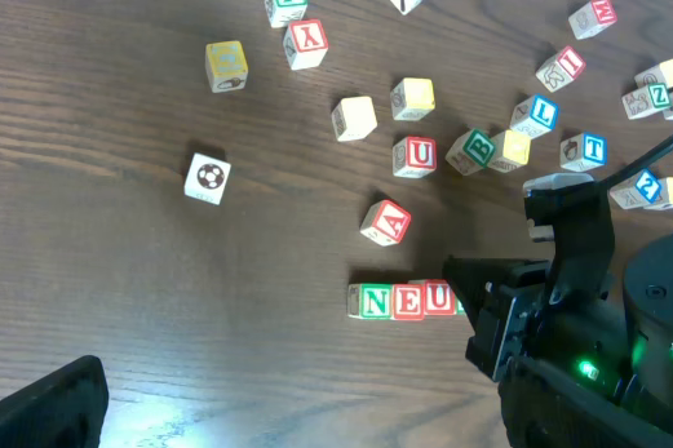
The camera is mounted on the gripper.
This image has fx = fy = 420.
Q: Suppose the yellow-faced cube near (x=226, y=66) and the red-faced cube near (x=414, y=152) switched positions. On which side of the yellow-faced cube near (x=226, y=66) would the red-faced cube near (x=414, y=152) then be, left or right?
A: left
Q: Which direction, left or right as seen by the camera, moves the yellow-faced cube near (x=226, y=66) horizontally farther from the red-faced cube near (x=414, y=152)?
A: left
